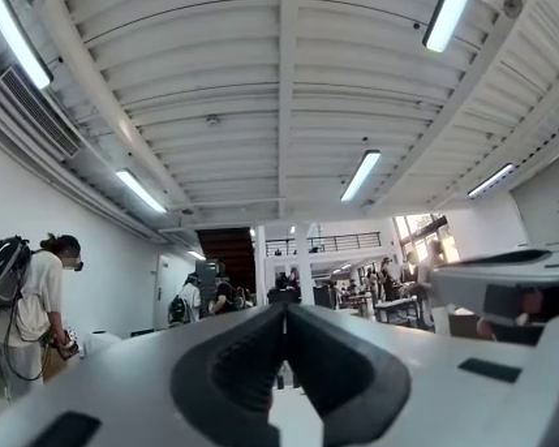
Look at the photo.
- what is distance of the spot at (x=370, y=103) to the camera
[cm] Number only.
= 169.9
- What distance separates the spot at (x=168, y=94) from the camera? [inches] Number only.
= 57.4
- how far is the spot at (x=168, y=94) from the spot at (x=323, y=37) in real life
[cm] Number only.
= 143.6
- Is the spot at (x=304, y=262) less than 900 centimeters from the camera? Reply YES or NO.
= YES
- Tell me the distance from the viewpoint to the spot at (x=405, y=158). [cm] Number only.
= 249.9
